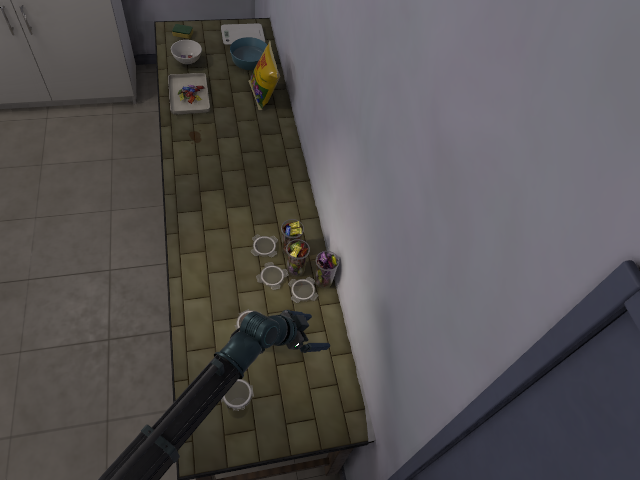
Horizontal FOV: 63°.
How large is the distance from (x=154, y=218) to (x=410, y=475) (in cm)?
216.9

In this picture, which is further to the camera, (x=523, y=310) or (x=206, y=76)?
(x=206, y=76)

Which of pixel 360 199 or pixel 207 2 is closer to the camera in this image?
pixel 360 199

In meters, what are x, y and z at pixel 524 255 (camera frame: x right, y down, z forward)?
(0.293, 0.022, 0.756)

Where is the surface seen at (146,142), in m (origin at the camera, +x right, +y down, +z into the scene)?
(-1.100, -0.618, 3.341)

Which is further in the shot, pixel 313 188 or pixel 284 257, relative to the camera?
pixel 313 188

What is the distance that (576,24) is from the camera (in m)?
0.60

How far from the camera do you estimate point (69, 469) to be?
2254 millimetres

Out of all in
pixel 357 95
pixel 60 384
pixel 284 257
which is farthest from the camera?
pixel 60 384

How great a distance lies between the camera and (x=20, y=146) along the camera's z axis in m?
3.22

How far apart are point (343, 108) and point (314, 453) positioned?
1086mm

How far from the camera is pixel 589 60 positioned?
1.929ft

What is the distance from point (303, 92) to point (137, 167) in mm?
1448

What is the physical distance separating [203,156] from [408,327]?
1395 mm

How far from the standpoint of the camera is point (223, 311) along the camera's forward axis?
190.8 centimetres

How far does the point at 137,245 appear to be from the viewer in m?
2.91

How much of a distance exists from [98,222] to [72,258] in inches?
10.12

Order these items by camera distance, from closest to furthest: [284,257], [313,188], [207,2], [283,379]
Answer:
[283,379] < [284,257] < [313,188] < [207,2]

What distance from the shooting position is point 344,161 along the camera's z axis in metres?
1.69

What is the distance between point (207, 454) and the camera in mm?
1632

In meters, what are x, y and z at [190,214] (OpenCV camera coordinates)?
(-0.524, -0.103, 2.134)

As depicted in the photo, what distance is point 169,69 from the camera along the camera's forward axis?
261.3 centimetres

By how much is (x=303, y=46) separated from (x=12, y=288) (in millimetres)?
1910
